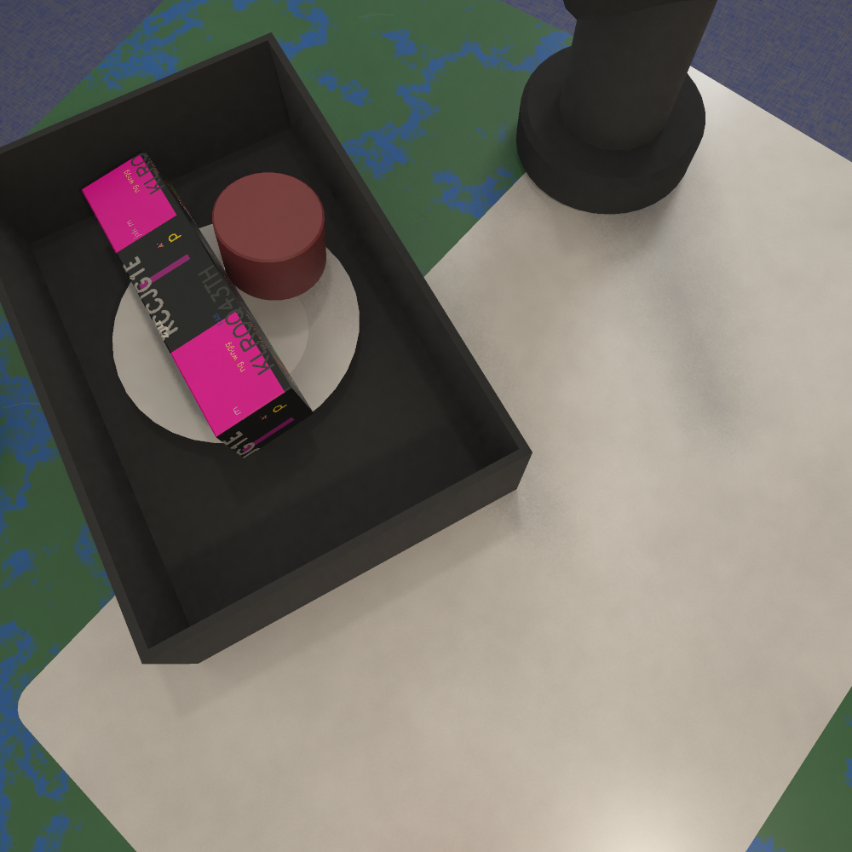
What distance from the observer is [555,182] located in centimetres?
45.1

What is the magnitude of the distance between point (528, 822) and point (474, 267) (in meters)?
0.32

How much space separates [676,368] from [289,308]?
0.24 m

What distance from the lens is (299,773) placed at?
363 mm

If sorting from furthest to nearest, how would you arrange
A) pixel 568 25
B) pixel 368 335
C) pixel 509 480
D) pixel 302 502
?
pixel 568 25
pixel 368 335
pixel 302 502
pixel 509 480

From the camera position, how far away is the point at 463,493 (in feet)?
1.12

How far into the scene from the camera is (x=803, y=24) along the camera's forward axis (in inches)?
60.12

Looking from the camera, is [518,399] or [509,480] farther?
[518,399]

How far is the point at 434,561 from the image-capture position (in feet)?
1.30

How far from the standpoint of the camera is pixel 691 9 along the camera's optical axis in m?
0.35

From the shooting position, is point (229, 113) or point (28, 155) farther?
point (229, 113)

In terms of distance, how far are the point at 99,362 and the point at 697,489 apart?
0.37 metres

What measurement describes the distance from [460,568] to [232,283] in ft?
0.69

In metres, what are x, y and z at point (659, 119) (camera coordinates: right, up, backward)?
(0.139, 0.183, -0.423)

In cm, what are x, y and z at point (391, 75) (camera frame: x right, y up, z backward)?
(-2.5, 25.2, -50.7)

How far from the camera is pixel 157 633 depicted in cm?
33.2

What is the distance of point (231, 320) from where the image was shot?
369mm

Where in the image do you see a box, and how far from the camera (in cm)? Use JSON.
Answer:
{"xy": [196, 308], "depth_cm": 37.6}
